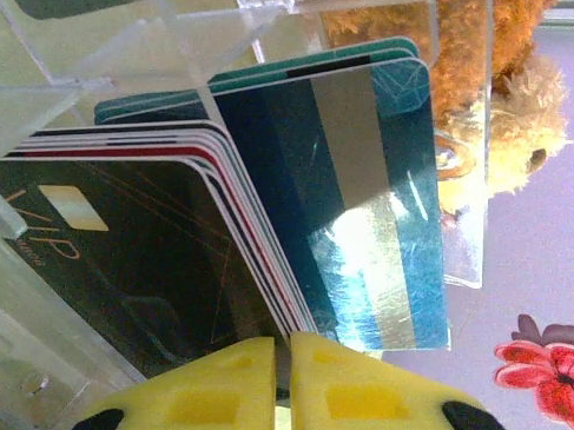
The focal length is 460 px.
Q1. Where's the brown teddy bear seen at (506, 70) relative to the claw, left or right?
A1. right

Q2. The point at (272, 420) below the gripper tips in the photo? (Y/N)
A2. Y

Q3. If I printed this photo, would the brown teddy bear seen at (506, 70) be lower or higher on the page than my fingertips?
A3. higher

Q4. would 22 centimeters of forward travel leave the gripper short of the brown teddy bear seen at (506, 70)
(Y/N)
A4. N

